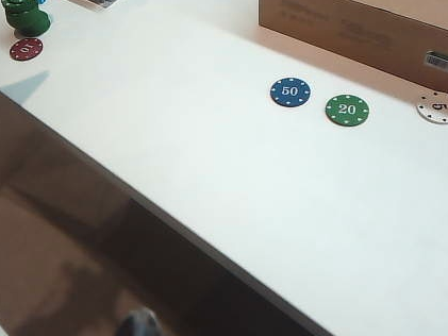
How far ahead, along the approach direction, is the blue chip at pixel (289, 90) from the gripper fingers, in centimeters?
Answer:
36.7 centimeters along the approach axis.
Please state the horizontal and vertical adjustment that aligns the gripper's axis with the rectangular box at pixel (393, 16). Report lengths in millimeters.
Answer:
You'd move 187 millimeters to the right and 59 millimeters down.
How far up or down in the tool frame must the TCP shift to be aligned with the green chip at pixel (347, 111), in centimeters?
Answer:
For the arm to point straight at the green chip at pixel (347, 111), its up/down shift in the tool frame is 13.9 centimeters down.
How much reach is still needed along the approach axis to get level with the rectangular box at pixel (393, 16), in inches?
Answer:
Still 14.4 inches.
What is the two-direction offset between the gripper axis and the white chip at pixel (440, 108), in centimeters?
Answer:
To line the gripper up with the white chip at pixel (440, 108) in its own frame, it should move 23.1 centimeters to the right and 13.1 centimeters down.
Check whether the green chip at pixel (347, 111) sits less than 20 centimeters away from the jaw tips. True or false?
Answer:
False.
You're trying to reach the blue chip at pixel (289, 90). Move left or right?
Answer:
Going by the photo, right.
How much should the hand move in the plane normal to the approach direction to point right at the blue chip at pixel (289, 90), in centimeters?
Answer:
The sideways and vertical offset from the gripper's axis to the blue chip at pixel (289, 90) is 10.4 centimeters to the right and 13.5 centimeters down.
